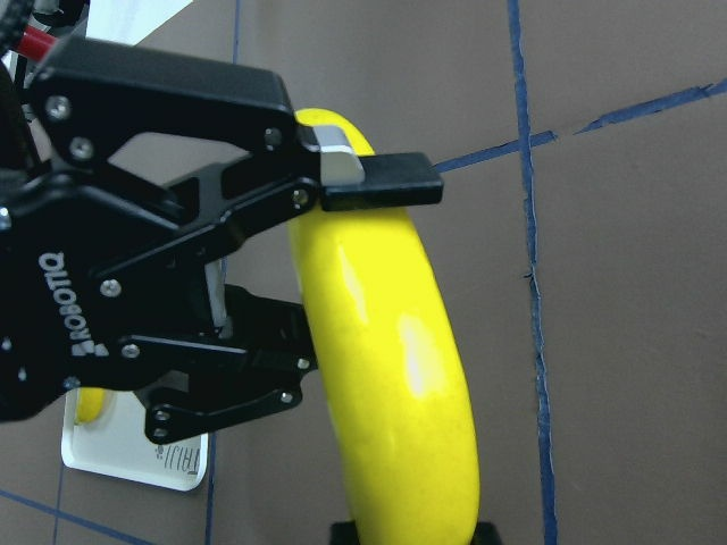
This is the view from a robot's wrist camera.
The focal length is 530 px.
What's the z-distance of the spot at (584,467) from the camera? Roughly is fine.
Answer:
37 centimeters
I'm wondering how far the spot at (433,41) is from the spot at (584,467). Roughly is fine.
Answer:
40 centimeters
For this image, determine the depth of the spot at (433,41). Roughly is fine.
Answer:
51 centimeters
Do you think the spot at (694,132) or the spot at (24,343) is closer to the camera?
Answer:
the spot at (24,343)
How far into the scene is the spot at (378,217), counting from the camera? Roughly is fine.
Answer:
16 centimeters
camera to the spot at (151,488) distance pls
Roughly is fine.
Answer:
69 centimeters
Need depth of the spot at (486,361) from the camera. Roughly is fine.
Answer:
43 centimeters
